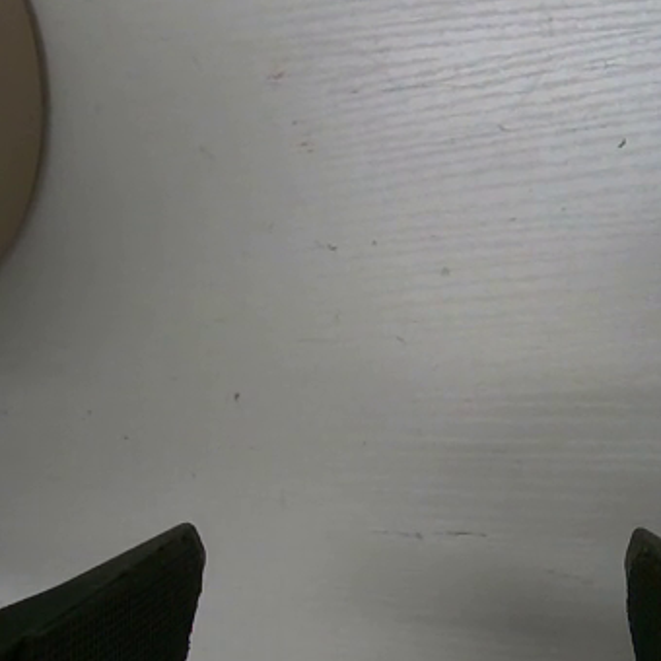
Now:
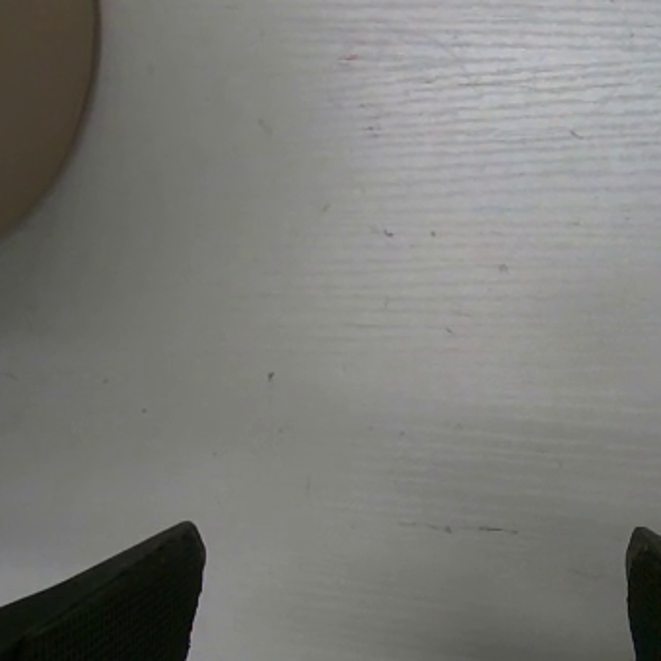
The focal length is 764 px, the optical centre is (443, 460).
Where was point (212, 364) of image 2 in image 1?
[183, 389]
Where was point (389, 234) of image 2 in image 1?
[333, 247]
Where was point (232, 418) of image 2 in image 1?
[206, 440]
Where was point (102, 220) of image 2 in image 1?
[69, 259]
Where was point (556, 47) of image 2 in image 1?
[476, 41]
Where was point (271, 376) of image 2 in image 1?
[237, 396]
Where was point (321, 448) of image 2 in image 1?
[291, 463]
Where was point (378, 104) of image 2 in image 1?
[309, 119]
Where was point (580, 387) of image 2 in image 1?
[533, 385]
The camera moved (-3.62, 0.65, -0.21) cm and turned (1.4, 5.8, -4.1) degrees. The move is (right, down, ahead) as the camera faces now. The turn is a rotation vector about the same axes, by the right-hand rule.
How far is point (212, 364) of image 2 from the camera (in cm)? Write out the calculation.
Match in image 1: (183, 389)
Lens distortion: small
With the camera's turn undone = (183, 389) rotated by (-1.4, -5.8, 4.1) degrees = (100, 383)
Shift in x = 100 − 212 = -112 px
Pixels from centre = 100 − 443 = -343 px
Depth = (focal length × move right − pixels from centre × move ahead) ÷ shift = (764 × (-3.62) − (-343) × (-0.21)) ÷ (-112) = (-2765.68 − 72.03) ÷ (-112) = -2837.71 ÷ (-112) = 25.3 cm
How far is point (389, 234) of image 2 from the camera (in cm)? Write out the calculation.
Match in image 1: (333, 247)
Lens distortion: small
With the camera's turn undone = (333, 247) rotated by (-1.4, -5.8, 4.1) degrees = (269, 253)
Shift in x = 269 − 389 = -120 px
Pixels from centre = 269 − 443 = -174 px
Depth = (focal length × move right − pixels from centre × move ahead) ÷ shift = (764 × (-3.62) − (-174) × (-0.21)) ÷ (-120) = (-2765.68 − 36.54) ÷ (-120) = -2802.22 ÷ (-120) = 23.4 cm
